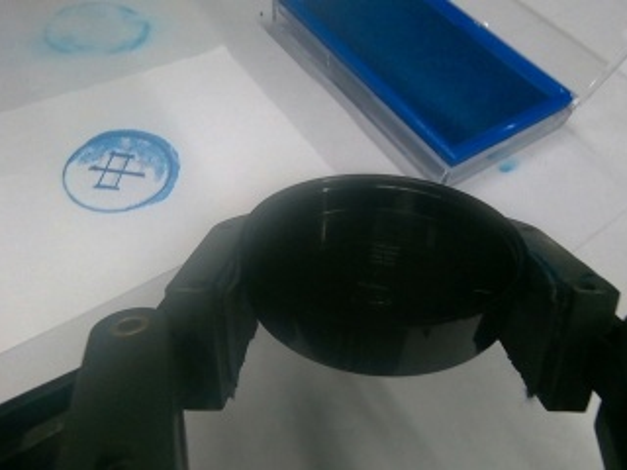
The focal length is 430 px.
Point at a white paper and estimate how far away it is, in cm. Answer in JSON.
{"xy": [30, 259], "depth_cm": 14.1}
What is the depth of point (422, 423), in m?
0.127
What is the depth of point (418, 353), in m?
0.075
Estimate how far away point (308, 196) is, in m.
0.107
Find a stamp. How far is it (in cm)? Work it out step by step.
Position in the image: (122, 169)
Opposite edges: (63, 171), (177, 171)
Size in the image = 177 - 63 = 114 px
Actual size ~ 4.2 cm
Depth = focal length * actual size / size in the image = 430 * 4.2 / 114 = 15.8 cm
